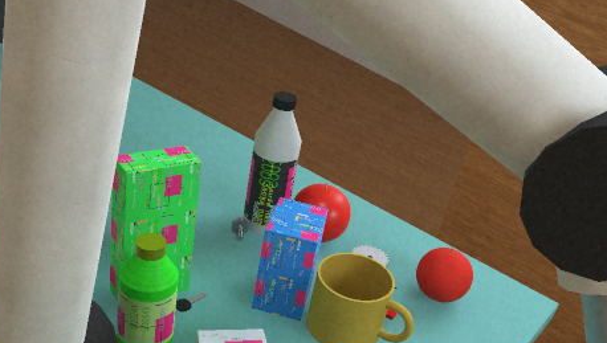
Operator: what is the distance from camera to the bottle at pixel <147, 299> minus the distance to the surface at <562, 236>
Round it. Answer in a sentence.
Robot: Subtracting the depth of the surface at <562, 236> from that of the bottle at pixel <147, 299> gives 0.29 m.
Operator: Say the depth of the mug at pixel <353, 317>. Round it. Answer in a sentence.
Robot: The camera is separated from the mug at pixel <353, 317> by 0.77 m.
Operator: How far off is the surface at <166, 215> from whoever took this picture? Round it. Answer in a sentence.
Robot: The z-distance from the camera to the surface at <166, 215> is 0.77 m.
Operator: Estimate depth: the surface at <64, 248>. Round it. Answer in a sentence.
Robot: The distance between the lens and the surface at <64, 248> is 0.48 m.
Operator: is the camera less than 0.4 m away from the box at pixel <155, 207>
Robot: no
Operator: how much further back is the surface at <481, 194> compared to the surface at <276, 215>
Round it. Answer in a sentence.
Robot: Taking the surface at <276, 215> as the reference, the surface at <481, 194> is farther away by 1.26 m.
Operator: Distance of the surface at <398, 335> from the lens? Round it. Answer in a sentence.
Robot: The range from the camera to the surface at <398, 335> is 0.79 m.
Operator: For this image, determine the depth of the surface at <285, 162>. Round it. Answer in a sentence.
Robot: The camera depth at the surface at <285, 162> is 0.92 m.
